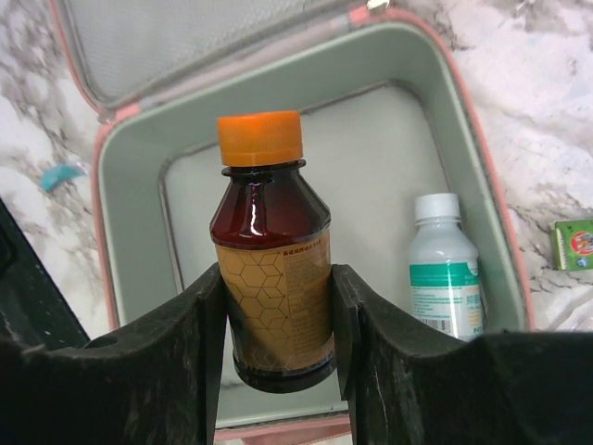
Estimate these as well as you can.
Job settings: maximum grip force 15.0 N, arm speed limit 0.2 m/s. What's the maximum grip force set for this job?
15.0 N

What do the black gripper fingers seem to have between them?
A dark brown bottle with an orange cap

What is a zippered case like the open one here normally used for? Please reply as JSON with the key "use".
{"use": "storing and carrying small items"}

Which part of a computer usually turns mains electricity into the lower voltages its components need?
The power supply unit

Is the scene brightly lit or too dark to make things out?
Bright enough to see clearly

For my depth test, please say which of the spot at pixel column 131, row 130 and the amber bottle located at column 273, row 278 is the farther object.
spot at pixel column 131, row 130

